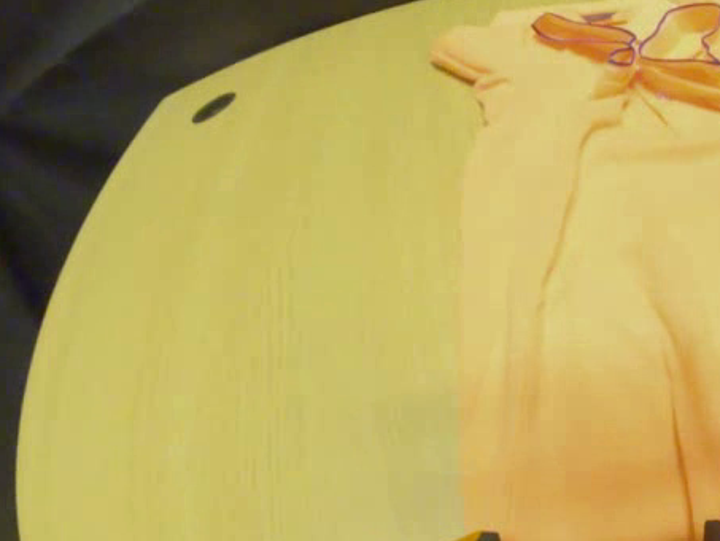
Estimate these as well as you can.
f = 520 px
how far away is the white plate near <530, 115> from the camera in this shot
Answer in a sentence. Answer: This image doesn't seem to have a white plate in it.
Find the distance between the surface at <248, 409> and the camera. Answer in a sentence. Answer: The depth is 24.4 centimeters.
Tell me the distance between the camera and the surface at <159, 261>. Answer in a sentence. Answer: That's 37.3 centimeters.
